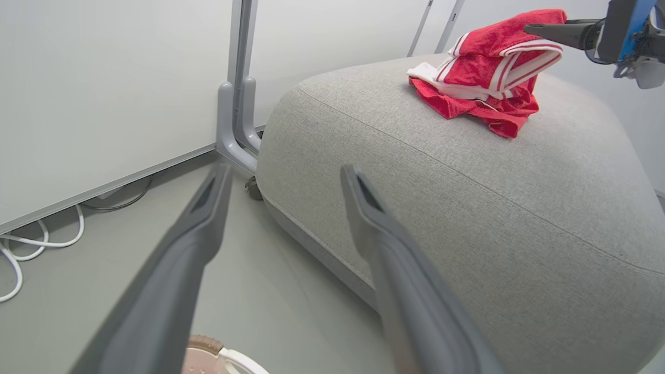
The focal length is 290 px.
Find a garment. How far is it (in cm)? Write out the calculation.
Pixel: (481, 83)
Edge pixels: (476, 29), (529, 114)
Apparent size = sqrt((529 - 476)^2 + (114 - 29)^2) = 100 px
True size ≈ 14.1 cm
Depth = focal length * true size / apparent size = 290 * 14.1 / 100 = 40.9 cm
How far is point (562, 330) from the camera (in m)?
0.271
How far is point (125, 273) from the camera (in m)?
0.505
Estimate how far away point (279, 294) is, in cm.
52.4
